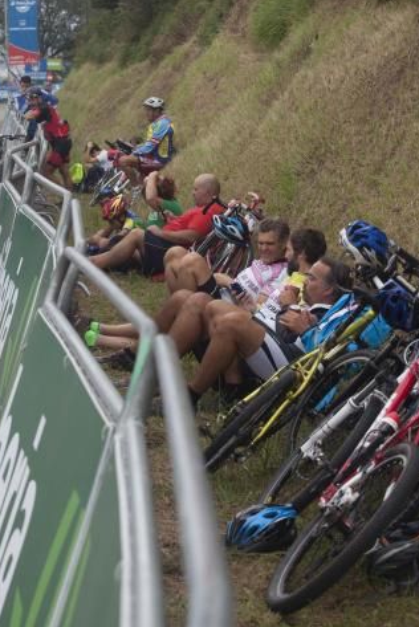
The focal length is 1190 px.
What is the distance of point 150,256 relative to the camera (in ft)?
34.7

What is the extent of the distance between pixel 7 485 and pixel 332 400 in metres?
2.40

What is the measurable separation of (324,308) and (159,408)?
1178 mm

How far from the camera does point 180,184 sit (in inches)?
560

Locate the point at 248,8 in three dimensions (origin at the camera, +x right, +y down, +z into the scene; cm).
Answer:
(68, -525, 2029)

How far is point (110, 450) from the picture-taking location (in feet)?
8.00

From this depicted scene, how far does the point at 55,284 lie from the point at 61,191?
1.86m

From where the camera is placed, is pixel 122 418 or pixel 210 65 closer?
pixel 122 418

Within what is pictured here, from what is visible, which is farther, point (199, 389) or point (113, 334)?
point (113, 334)

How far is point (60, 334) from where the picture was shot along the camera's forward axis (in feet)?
12.0

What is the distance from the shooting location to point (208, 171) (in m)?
13.4

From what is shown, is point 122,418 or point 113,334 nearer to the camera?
point 122,418

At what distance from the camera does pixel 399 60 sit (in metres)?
10.4

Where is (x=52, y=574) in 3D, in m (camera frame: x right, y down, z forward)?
(-0.36, 0.59, 2.72)

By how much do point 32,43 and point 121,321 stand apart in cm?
3899

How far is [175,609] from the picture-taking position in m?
4.53

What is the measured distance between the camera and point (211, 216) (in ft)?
32.8

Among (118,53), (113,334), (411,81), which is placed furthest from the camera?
(118,53)

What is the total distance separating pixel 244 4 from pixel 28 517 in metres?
18.6

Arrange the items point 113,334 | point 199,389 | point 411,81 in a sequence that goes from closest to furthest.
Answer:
point 199,389, point 113,334, point 411,81

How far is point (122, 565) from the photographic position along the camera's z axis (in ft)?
6.33

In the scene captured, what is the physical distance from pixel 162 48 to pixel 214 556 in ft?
92.4

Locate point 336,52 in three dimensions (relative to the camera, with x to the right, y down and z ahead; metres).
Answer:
(1.30, -2.68, 12.14)
